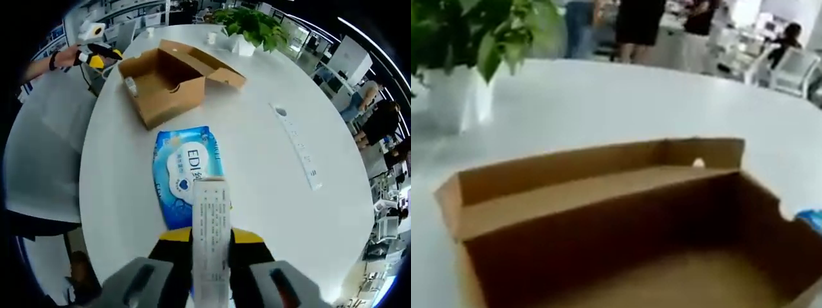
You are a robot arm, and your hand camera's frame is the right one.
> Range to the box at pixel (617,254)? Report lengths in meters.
0.292 m
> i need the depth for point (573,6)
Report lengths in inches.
101.5 in
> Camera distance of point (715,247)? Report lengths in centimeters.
32.7 cm
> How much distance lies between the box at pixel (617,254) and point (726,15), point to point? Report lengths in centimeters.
364.8 cm
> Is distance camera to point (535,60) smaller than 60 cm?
nope
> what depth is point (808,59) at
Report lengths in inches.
100.9 in
